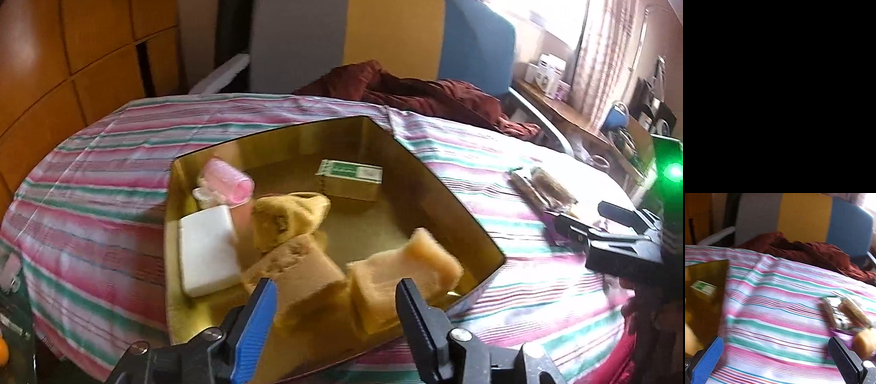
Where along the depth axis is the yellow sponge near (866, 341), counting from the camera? Approx. 19.0 cm
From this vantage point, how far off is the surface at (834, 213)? Approx. 75.2 cm
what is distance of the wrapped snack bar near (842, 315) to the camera Approx. 26.0 cm
